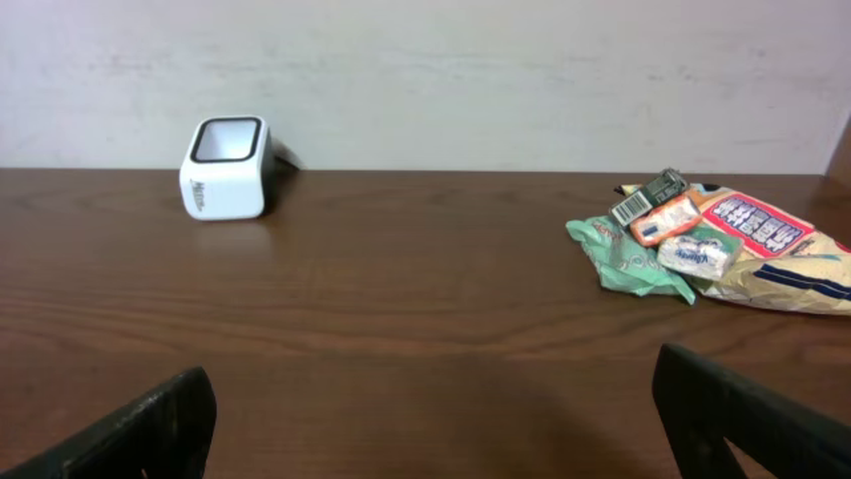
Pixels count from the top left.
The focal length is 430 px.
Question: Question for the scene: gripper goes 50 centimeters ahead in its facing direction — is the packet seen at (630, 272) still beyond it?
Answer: no

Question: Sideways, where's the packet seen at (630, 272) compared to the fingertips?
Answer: right 17.7 centimeters

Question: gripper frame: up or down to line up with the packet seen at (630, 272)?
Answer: down

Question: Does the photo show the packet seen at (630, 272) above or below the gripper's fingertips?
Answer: above

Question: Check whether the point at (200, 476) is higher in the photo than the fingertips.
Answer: no

